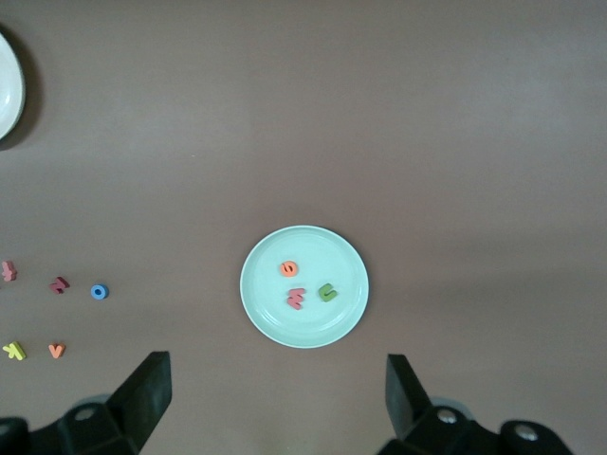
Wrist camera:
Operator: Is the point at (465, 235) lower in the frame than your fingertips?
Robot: No.
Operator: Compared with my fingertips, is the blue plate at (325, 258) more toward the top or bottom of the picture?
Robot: Top.
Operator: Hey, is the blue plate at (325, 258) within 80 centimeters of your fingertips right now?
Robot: Yes.
